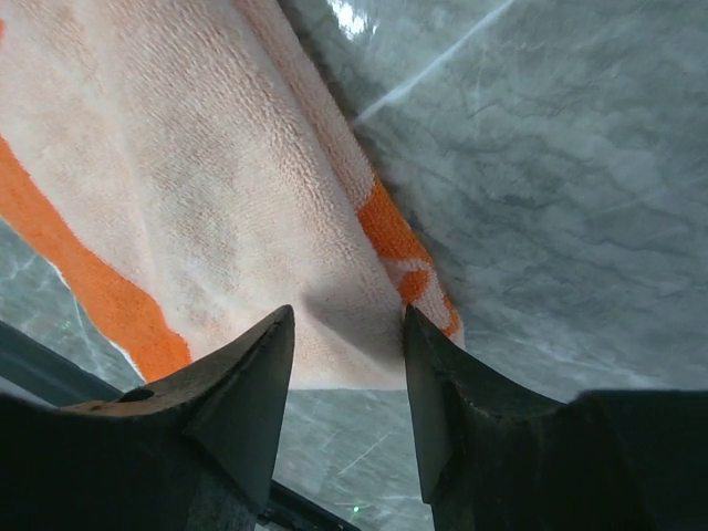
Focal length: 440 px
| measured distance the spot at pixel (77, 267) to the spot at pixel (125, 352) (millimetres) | 50 |
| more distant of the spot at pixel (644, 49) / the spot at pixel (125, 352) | spot at pixel (125, 352) |
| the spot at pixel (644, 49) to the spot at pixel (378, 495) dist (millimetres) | 303 |
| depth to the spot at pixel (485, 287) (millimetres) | 156 |
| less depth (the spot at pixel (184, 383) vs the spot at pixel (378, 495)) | spot at pixel (184, 383) |
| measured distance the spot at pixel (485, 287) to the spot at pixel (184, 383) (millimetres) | 108 |
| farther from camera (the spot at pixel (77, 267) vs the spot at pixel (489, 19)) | spot at pixel (77, 267) |
